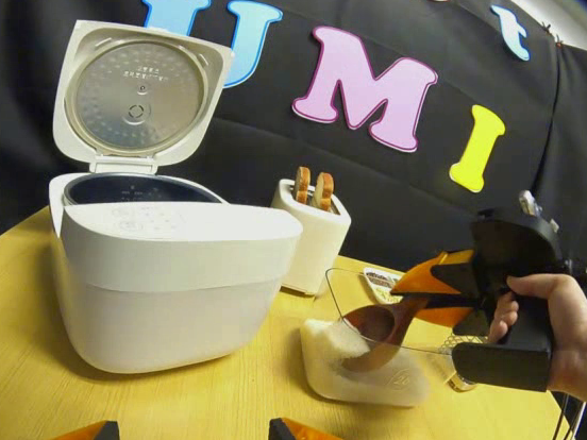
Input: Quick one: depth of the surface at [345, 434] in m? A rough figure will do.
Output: 0.30 metres
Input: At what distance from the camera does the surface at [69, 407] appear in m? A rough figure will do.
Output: 0.21 metres
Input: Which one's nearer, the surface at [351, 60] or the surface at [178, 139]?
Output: The surface at [178, 139]
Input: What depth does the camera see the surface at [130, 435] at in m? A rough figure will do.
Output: 0.21 metres
